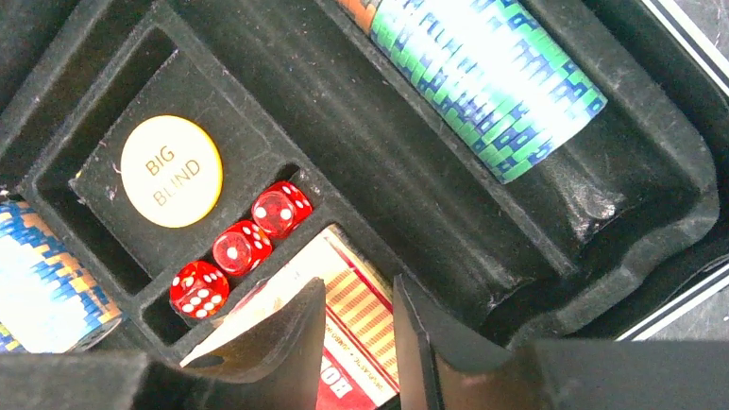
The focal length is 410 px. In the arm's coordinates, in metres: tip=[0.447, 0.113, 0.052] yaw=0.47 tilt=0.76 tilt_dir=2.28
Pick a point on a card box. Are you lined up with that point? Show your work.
Card box: pixel (350, 316)
Where the gripper would land, going straight down: (360, 282)
Offset right in the picture ≈ -0.003 m
Offset up in the picture ≈ -0.013 m
Picture right, in the arm's axes = (cos(yaw), sin(yaw)) = (cos(0.47), sin(0.47)) = (0.892, 0.453)
Picture up, in the arm's axes = (-sin(yaw), cos(yaw)) = (-0.453, 0.892)
Move = offset right × picture right + offset up × picture up = -0.003 × (0.892, 0.453) + (-0.013) × (-0.453, 0.892) = (0.003, -0.013) m
New position = tip + move = (0.447, 0.113) + (0.003, -0.013) = (0.450, 0.100) m
Distance to move = √(0.003² + (-0.013)²) = 0.013 m
Lined up (within 0.02 m)? 0.013 < 0.02, so yes
